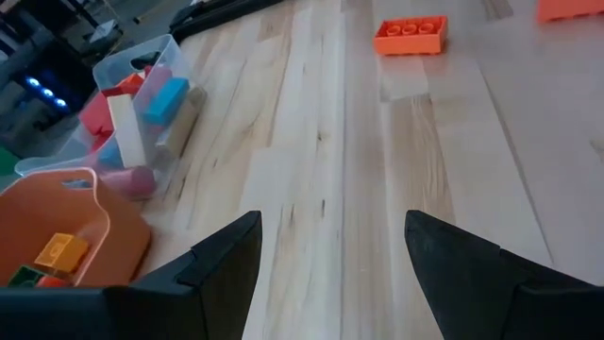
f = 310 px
**Question:** Say how far the tool tip is from the small orange-red block at (408,36).
[A] 37.9 cm
[B] 55.8 cm
[C] 25.7 cm
**Answer:** C

